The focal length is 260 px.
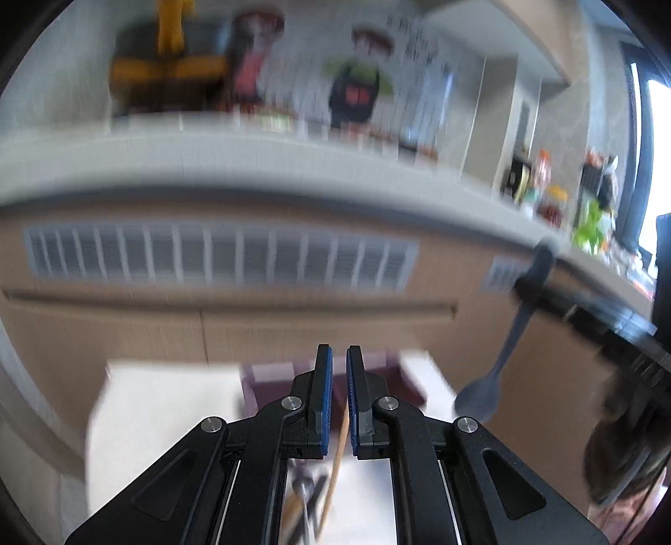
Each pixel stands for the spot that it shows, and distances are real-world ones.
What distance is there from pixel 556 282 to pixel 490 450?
31.05 inches

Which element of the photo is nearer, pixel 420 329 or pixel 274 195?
pixel 274 195

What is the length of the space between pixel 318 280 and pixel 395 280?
0.117m

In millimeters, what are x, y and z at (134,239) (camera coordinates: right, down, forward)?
(-227, -50, 222)

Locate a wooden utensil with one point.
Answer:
(336, 470)

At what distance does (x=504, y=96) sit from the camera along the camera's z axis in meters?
0.646

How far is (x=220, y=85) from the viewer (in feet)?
1.132

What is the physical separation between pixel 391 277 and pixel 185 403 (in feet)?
1.112

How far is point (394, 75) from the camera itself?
0.661 m

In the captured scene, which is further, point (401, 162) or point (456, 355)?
point (456, 355)

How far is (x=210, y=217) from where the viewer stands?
24.5 centimetres

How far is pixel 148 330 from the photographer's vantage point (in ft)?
0.926

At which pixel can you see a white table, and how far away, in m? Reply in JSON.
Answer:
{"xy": [168, 419], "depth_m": 0.244}

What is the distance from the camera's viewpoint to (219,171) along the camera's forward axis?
0.203m

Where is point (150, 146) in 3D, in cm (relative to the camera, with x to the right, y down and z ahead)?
(-17.0, -12.6, 16.5)

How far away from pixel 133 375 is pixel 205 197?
28.2 centimetres

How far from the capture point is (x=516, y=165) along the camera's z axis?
697mm

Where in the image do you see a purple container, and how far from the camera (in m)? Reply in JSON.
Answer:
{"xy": [273, 382], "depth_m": 0.237}

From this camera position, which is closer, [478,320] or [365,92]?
[478,320]

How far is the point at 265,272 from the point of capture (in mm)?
299
